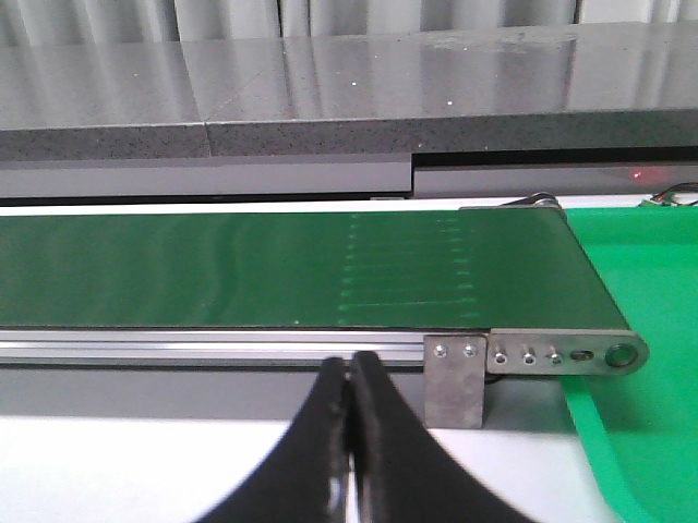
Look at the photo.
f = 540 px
Measured from the fingertips in the gripper frame, the green tray at (636, 420) lies 16cm to the right, 13cm down and 16cm forward.
